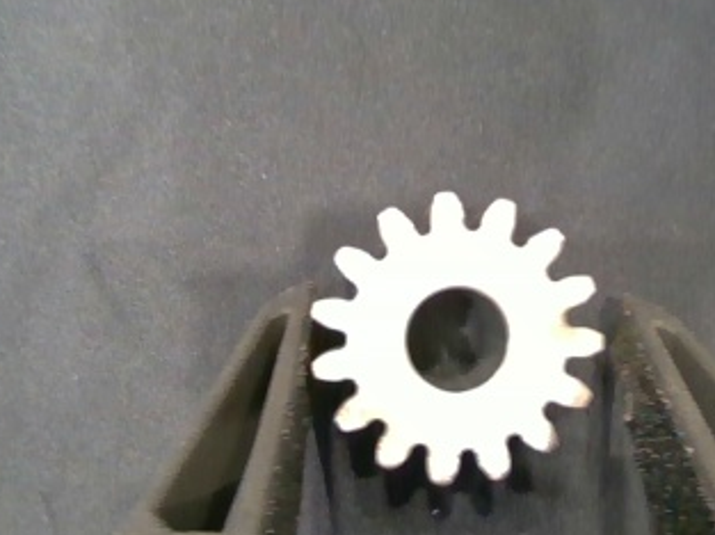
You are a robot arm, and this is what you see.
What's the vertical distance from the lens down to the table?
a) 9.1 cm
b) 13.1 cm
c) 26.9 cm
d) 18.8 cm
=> b
